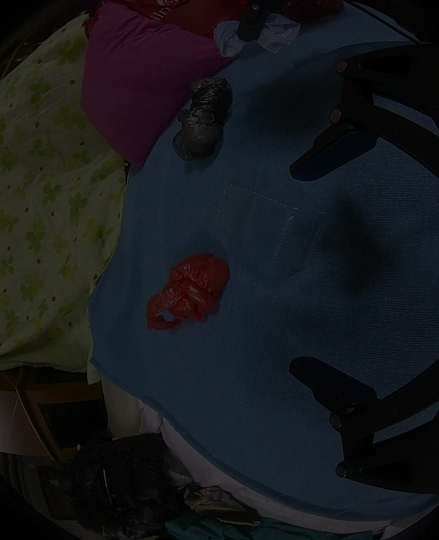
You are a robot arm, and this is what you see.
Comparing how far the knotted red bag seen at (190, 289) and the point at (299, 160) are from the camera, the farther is the knotted red bag seen at (190, 289).
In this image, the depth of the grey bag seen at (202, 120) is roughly 19.0 cm.
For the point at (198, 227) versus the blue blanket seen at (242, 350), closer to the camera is the blue blanket seen at (242, 350).
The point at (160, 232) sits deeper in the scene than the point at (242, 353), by 12.8 cm.
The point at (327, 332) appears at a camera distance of 14.0 cm.
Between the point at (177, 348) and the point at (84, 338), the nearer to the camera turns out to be the point at (177, 348).
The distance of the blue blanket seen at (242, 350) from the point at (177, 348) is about 13.3 cm.
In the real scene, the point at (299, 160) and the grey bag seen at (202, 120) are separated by 16.7 cm, point to point.
